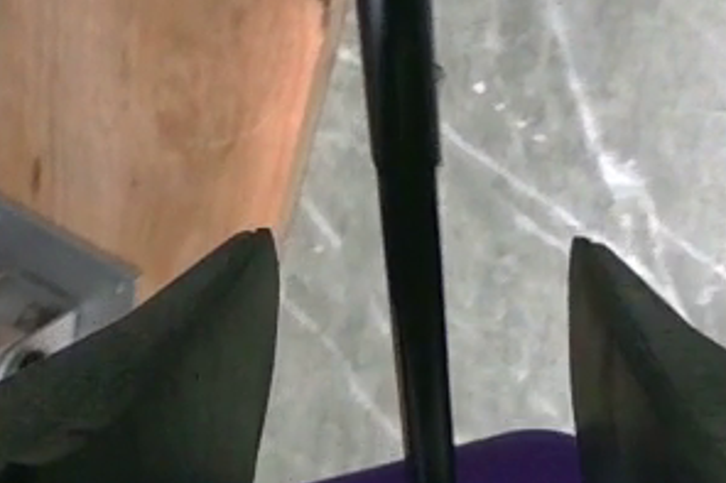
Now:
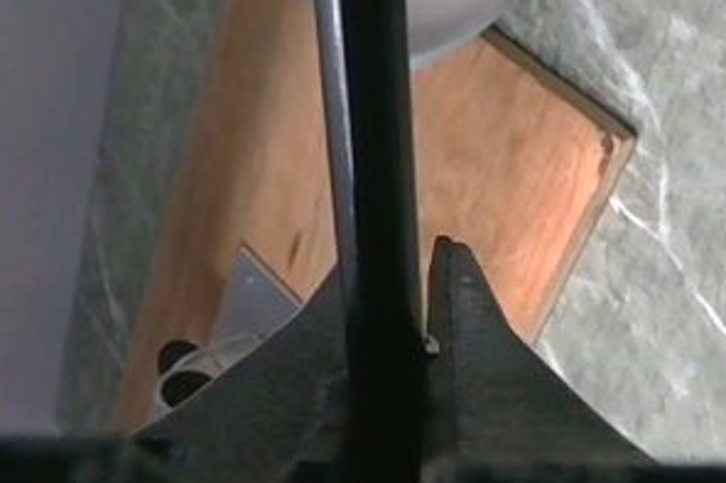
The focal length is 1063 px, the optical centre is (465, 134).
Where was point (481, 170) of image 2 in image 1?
[210, 51]
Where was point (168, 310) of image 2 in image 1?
out of view
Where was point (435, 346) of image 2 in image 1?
on the gripper
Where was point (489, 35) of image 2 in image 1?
out of view
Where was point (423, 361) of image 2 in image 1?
on the gripper
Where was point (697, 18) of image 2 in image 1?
out of view
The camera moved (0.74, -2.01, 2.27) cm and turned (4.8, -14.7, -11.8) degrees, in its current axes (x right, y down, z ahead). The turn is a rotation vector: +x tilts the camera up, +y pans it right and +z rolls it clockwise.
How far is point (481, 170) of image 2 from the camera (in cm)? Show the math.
Same point in image 1: (210, 51)
Lens distortion: small
Corrected for the turn = (210, 51) rotated by (-4.8, 14.7, 11.8) degrees = (499, 120)
Shift in y = 120 - 170 = -50 px
Pixels from centre = 120 - 134 = -14 px
Depth = (focal length × move down - pixels from centre × move ahead) / shift = (1063 × (-2.01) - (-14) × 2.27) / (-50) = (-2136.63 - (-31.78)) / (-50) = -2104.85 / (-50) = 42.1 cm
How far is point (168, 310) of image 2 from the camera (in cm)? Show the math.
Same point in image 1: out of view, so can't triangulate
Estimated depth ≈ 58.6 cm
